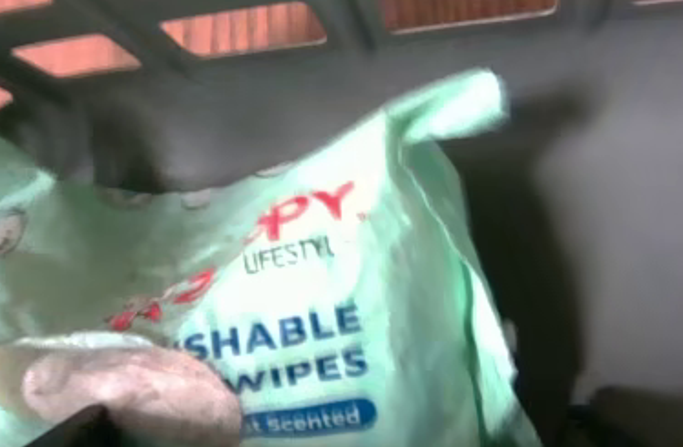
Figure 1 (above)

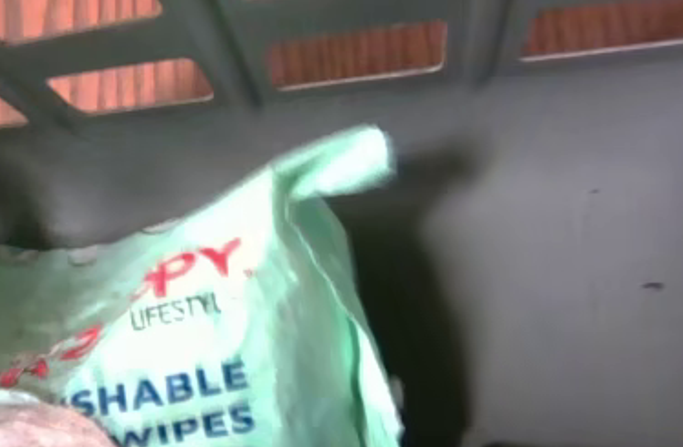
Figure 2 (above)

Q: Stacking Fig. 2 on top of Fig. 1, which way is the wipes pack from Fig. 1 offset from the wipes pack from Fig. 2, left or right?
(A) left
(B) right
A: (B)
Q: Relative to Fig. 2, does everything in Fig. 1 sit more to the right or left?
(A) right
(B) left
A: (A)
